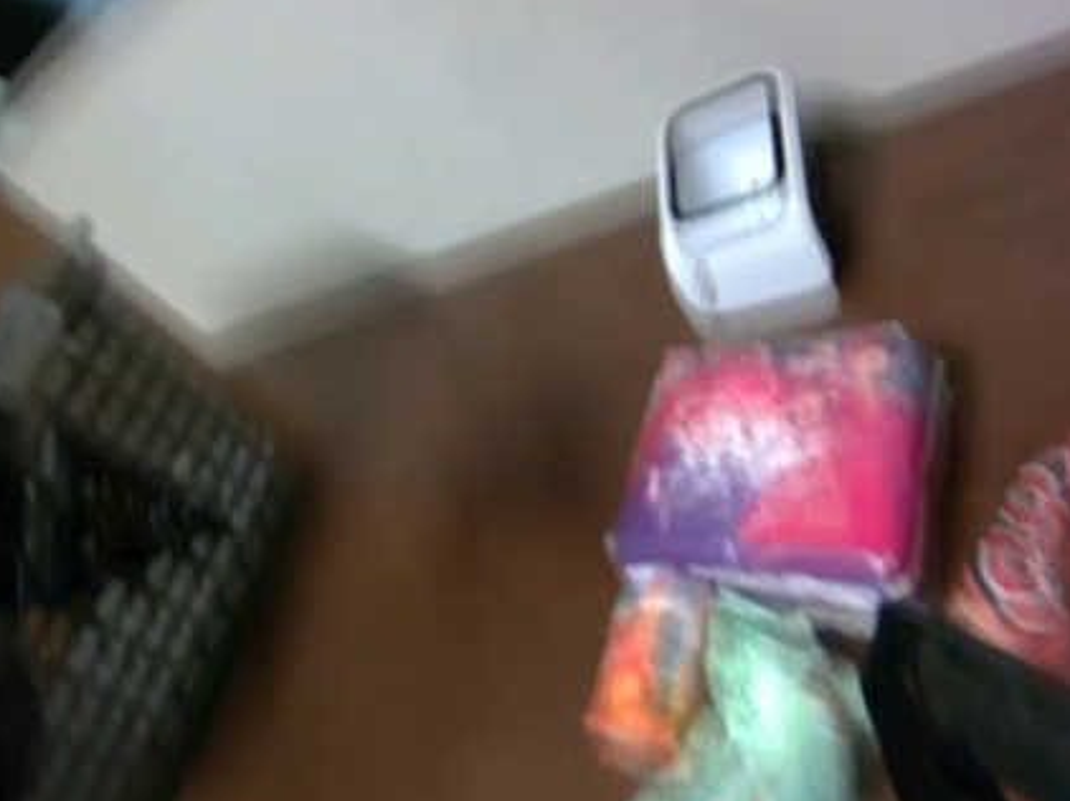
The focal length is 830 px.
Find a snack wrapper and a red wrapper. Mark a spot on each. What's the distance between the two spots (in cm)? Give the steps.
Snack wrapper: pixel (782, 462), depth: about 34.9 cm
Red wrapper: pixel (1063, 579), depth: about 28.5 cm
Offset across the image: about 8.0 cm
Depth offset = 34.9 - 28.5 = 6.4 cm
Total distance = sqrt(offset across the image^2 + depth offset^2) = sqrt(8.0^2 + 6.4^2) = 10.2 cm
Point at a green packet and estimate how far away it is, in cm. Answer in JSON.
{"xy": [759, 787], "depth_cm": 30.7}
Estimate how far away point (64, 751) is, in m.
0.54
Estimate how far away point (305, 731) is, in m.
0.54
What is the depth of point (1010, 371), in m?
0.37
